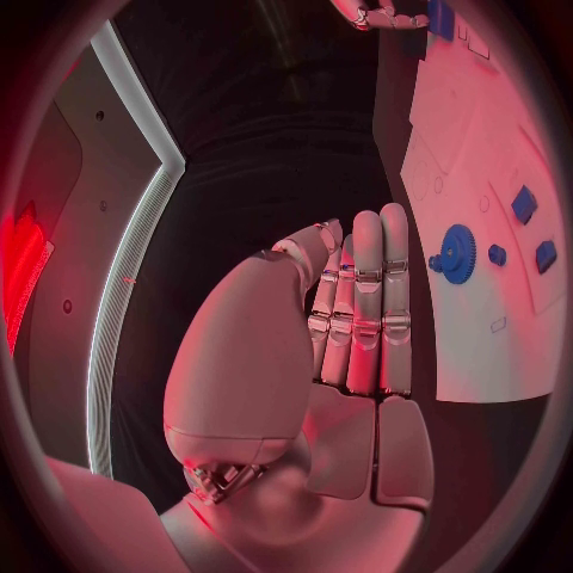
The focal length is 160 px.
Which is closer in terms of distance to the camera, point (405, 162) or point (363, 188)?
point (405, 162)

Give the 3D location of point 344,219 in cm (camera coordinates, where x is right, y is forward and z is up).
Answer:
(25.8, 69.6, 25.1)

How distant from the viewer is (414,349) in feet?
0.814

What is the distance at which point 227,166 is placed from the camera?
1055mm

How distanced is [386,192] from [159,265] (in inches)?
57.19

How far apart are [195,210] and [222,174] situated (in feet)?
0.970

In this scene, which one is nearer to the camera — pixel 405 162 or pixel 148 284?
pixel 405 162

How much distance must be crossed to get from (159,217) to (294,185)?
4.008ft

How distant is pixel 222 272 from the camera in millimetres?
776

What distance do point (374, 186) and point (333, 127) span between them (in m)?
0.473

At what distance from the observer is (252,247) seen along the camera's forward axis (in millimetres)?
776

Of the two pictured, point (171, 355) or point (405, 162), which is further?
point (171, 355)

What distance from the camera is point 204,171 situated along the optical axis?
114.1 centimetres

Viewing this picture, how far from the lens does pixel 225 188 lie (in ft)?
3.227

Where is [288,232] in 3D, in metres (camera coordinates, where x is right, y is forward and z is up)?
(-0.001, 0.748, 0.207)

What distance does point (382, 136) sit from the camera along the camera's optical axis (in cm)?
37.3

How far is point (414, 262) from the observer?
10.24 inches
